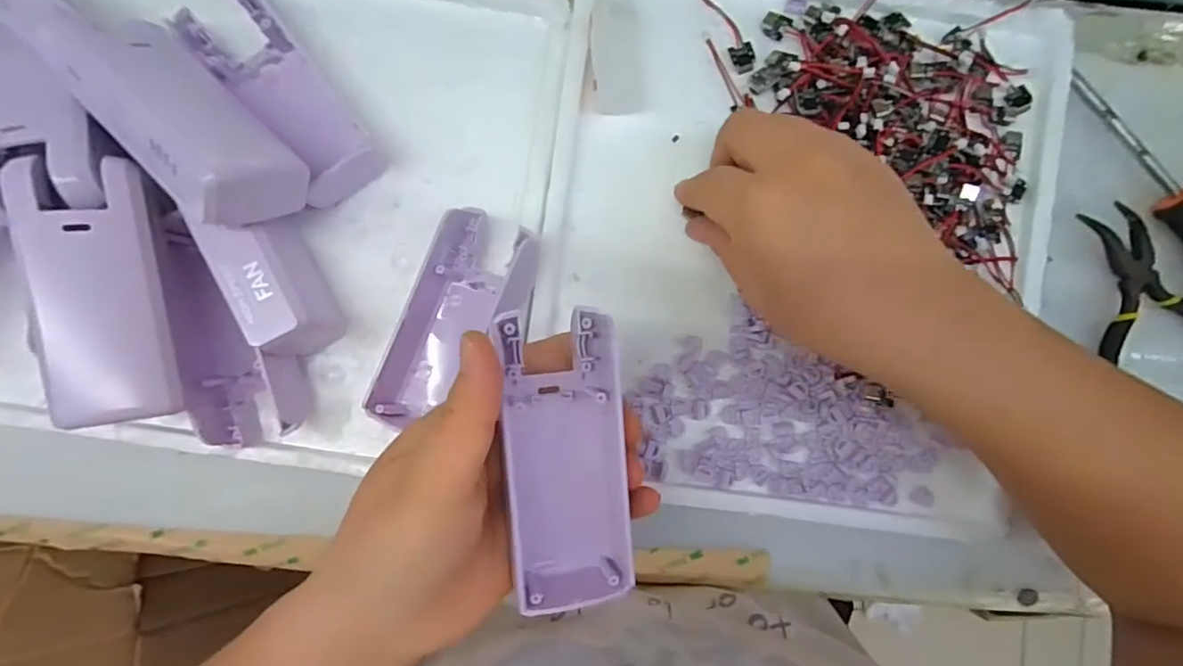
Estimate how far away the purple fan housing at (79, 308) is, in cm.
22.9
